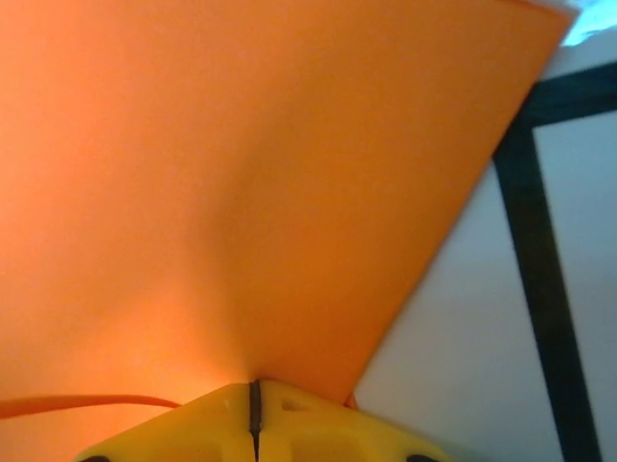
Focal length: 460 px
To line the hand up with the orange sheet seen at (175,176), how far left or right, and how far up or down, in meters? Number only. Use signs: + is right and down.
(-0.012, -0.051)
